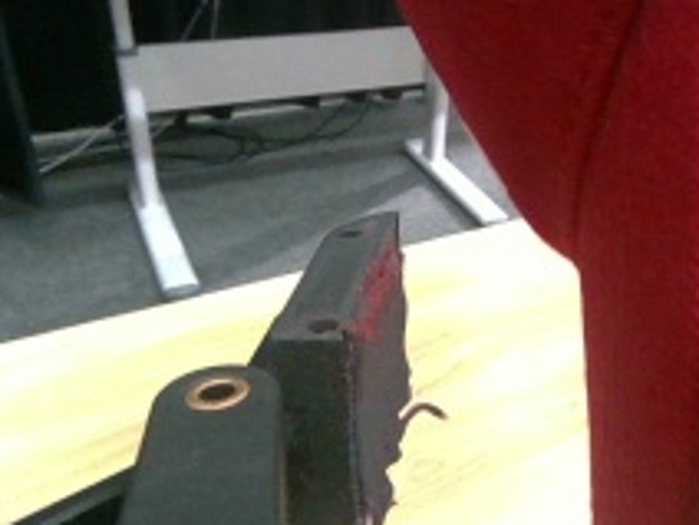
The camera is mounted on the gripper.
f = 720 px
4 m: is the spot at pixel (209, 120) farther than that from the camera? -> No.
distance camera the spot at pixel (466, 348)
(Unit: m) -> 0.442 m.
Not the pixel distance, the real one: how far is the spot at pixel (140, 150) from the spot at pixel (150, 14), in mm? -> 339 mm.
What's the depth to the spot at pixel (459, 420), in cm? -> 39.1 cm.
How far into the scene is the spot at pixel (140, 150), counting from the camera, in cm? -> 166.2 cm.
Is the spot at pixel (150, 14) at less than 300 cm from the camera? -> Yes.
